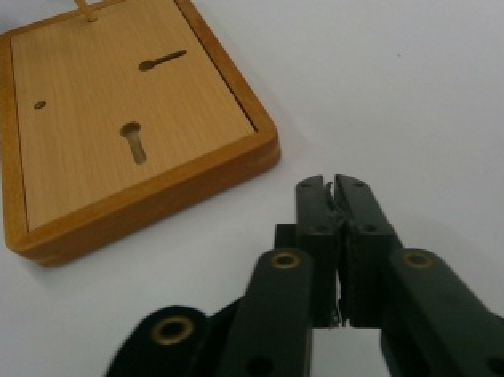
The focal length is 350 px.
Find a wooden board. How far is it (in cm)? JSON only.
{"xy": [96, 178], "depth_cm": 15.2}
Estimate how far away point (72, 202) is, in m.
0.15
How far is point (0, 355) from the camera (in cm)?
13.6
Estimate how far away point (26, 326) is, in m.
0.14
